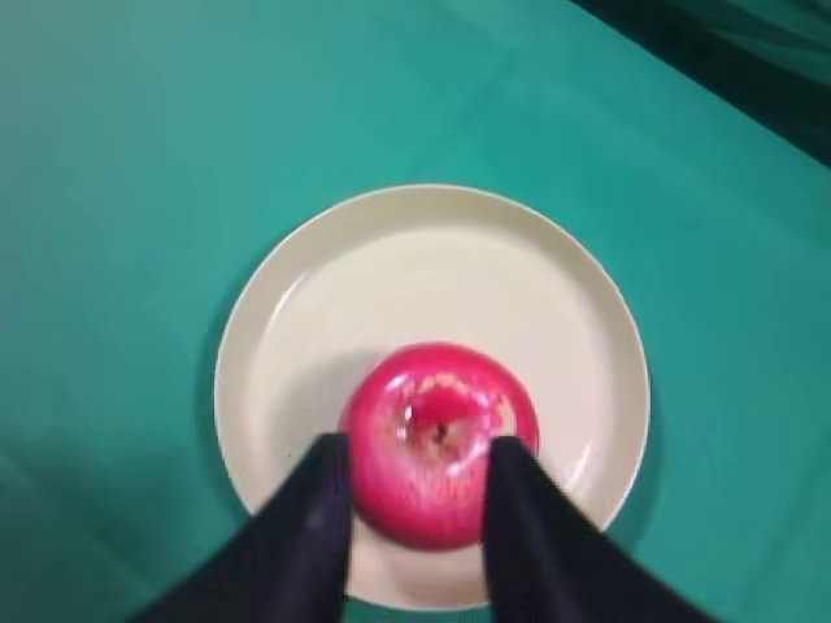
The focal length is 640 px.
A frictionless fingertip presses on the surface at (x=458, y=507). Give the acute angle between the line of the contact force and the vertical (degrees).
15
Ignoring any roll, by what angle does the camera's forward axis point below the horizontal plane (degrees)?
75
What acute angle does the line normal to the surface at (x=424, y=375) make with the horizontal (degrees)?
79
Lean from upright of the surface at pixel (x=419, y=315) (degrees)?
89
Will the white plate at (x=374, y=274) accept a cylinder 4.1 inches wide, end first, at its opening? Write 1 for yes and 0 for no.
1
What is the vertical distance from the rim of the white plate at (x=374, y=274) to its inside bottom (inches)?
0.6
